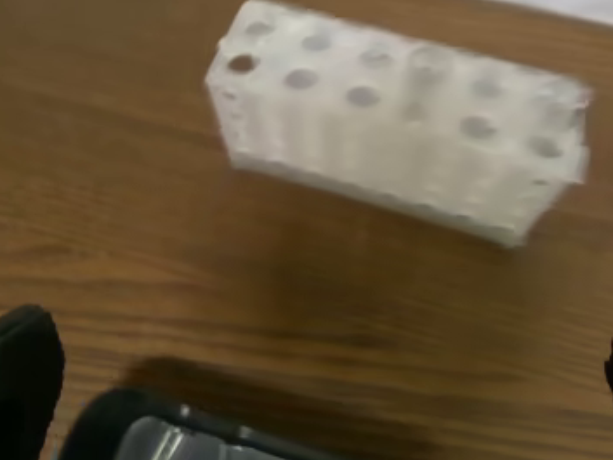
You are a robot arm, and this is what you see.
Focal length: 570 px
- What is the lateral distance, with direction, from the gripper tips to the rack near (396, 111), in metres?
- right: 0.017 m
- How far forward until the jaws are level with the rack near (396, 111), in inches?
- roughly 6.8 in
